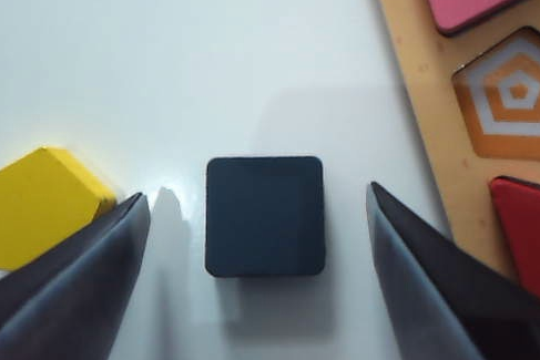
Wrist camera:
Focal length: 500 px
How far back from the lens is the navy cube in meters? A rough figure will do. Use a full sentence.
The navy cube is at a depth of 0.13 meters.

the navy cube broader than 0.05 meters
No.

